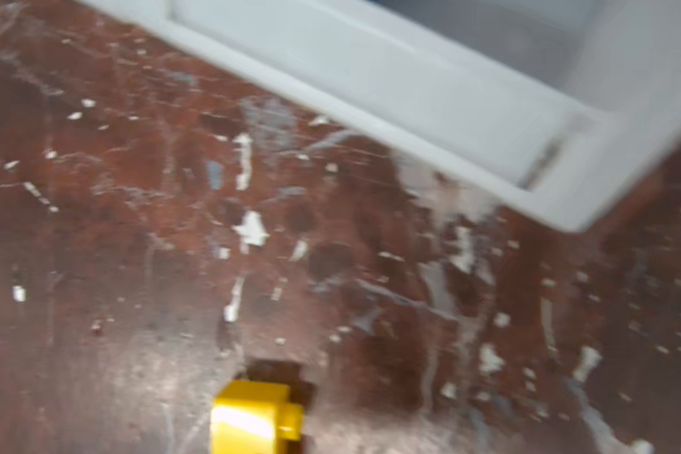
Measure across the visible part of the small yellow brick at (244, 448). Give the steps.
Actual span ≈ 3.0 cm
Opposite edges: (209, 447), (302, 450)
Span in the image = √((302 − 209)² + (450 − 447)²) = 93 px
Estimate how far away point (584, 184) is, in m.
0.093
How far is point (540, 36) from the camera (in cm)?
12.8
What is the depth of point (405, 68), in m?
0.094
